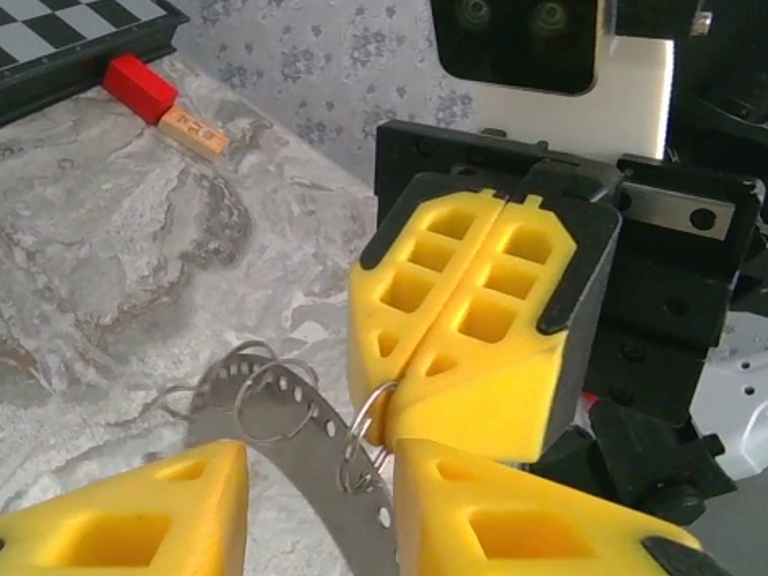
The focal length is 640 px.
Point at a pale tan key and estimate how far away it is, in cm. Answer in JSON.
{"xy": [195, 138], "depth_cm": 58.2}
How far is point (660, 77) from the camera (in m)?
0.156
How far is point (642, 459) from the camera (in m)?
0.417
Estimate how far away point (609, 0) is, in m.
0.139
